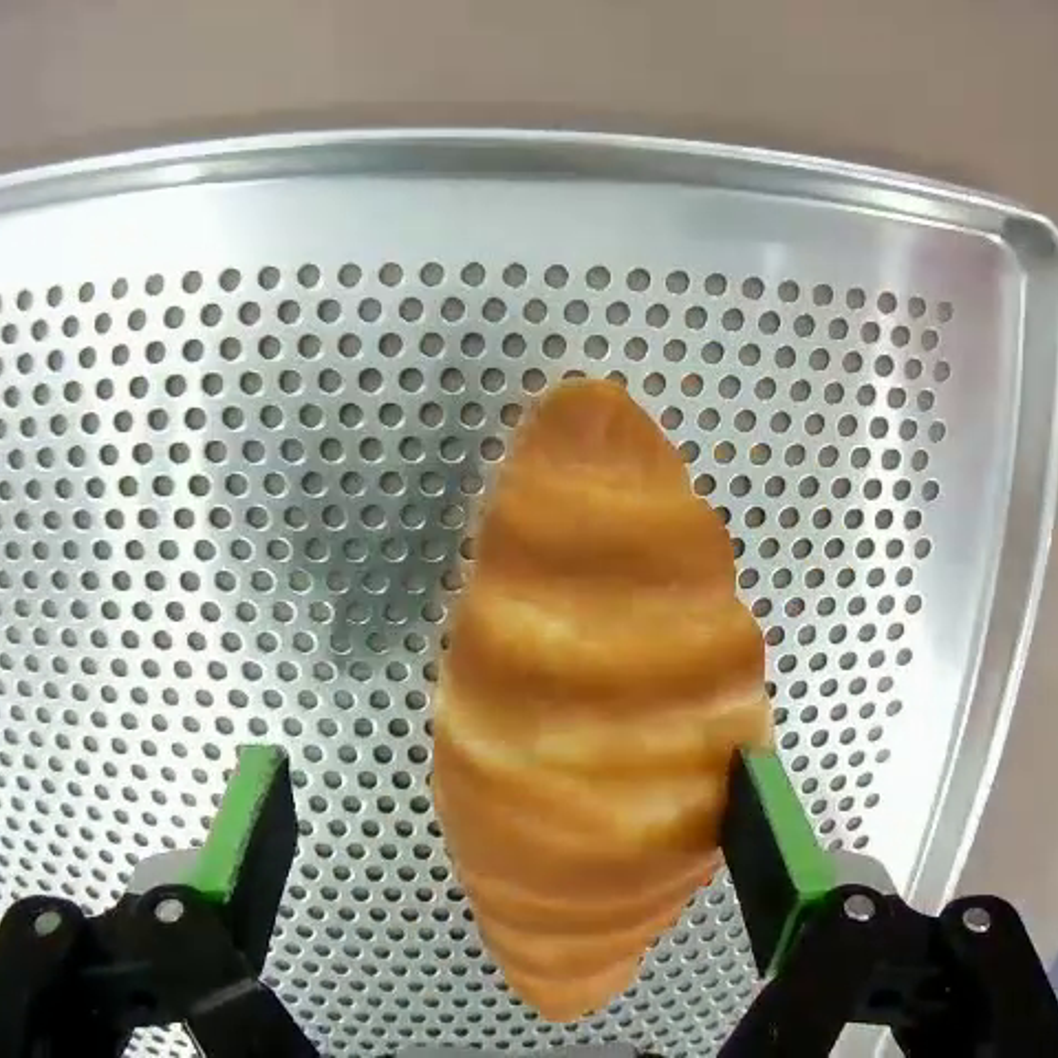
I'd like to know the width of the golden croissant-shaped bread at (600, 695). ~54 mm
Distance of the perforated metal tray at (155, 419) from the lens? ~156 mm
How distant is the golden croissant-shaped bread at (600, 695) from the perforated metal tray at (155, 419)? ~106 mm
